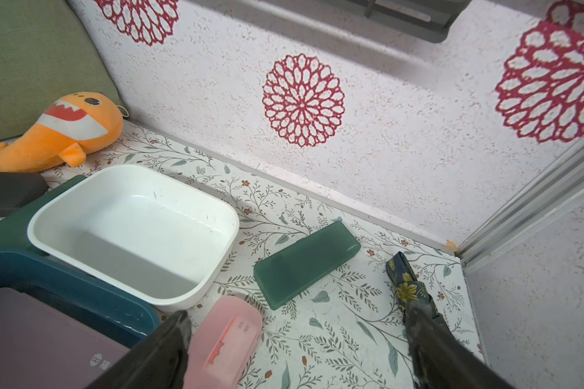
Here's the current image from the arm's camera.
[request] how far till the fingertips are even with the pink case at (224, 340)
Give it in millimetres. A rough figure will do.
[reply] About 120 mm
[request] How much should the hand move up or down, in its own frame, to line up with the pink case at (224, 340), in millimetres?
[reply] 200 mm down
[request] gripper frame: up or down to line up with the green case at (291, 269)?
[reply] Down
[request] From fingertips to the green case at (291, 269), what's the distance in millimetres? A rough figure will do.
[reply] About 284 mm
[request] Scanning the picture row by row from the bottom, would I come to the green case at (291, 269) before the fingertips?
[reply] No
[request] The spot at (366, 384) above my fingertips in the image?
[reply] No
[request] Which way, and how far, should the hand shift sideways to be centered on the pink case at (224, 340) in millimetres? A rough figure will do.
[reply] 99 mm left
